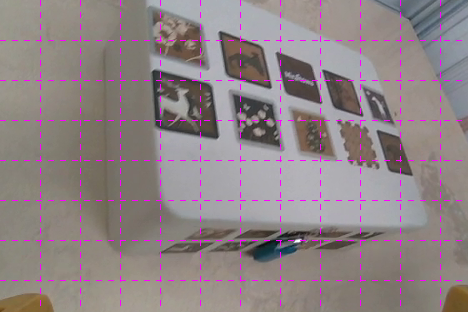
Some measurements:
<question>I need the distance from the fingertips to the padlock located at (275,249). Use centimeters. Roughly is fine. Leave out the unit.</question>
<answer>19</answer>
